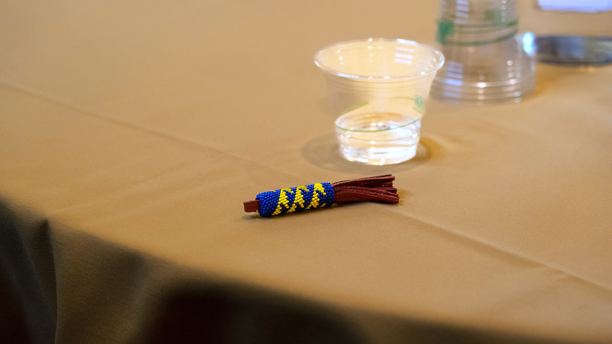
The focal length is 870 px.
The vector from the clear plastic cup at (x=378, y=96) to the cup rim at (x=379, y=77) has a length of 0.9 inches.
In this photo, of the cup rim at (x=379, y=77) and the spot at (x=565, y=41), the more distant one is the spot at (x=565, y=41).
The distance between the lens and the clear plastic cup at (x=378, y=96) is 24.1 inches.
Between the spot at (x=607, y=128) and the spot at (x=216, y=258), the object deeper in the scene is the spot at (x=607, y=128).
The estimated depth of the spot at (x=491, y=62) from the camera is 29.7 inches.
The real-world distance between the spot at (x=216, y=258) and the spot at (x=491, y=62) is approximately 13.7 inches.
